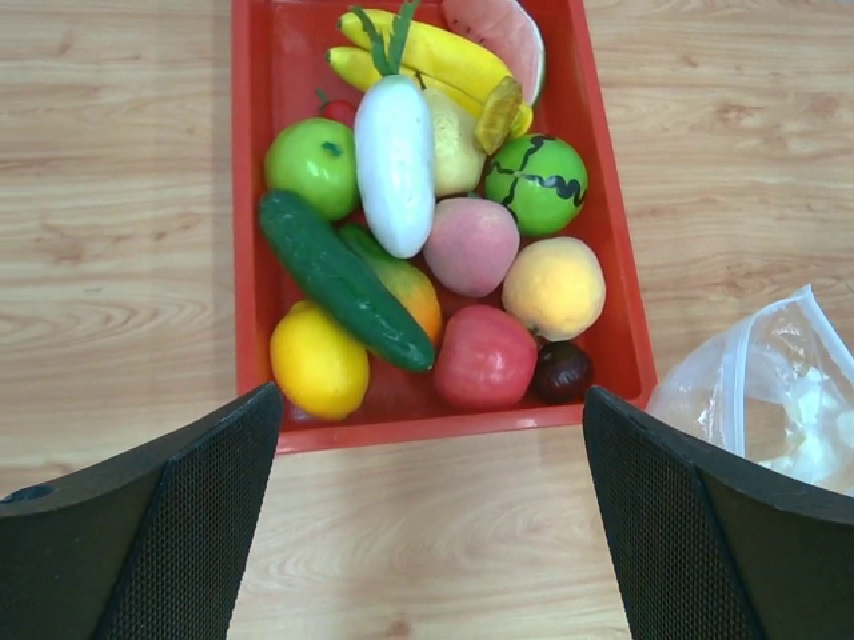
Q: If the image is covered over from the bottom upward, is the pale yellow fruit @ (553, 290) hidden before the watermelon slice @ (499, 26)?
A: Yes
Q: If the image were flipped top to bottom before planning, on which side, left or right, would the bag @ (763, 392) appear?
A: Right
Q: Is there more horizontal room between the bag @ (763, 392) and the left edge of the photo than between it and the right edge?
A: Yes
